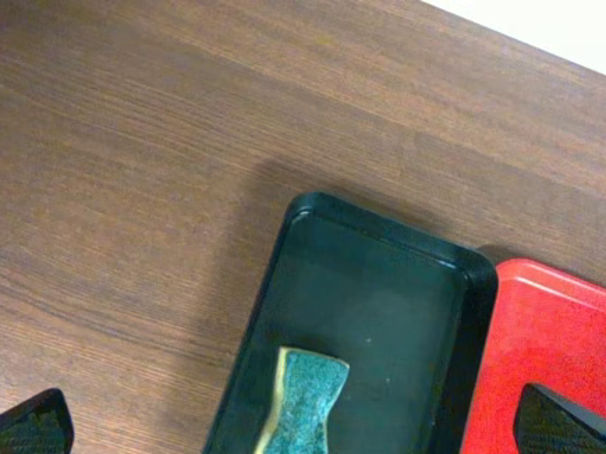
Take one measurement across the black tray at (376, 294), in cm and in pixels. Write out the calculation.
Actual span ≈ 18.9 cm
Opposite edges: (242, 341), (466, 420)
Span in the image = √((466 − 242)² + (420 − 341)²) = 238 px
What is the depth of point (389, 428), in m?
0.376
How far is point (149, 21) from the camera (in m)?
0.424
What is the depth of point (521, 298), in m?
0.421
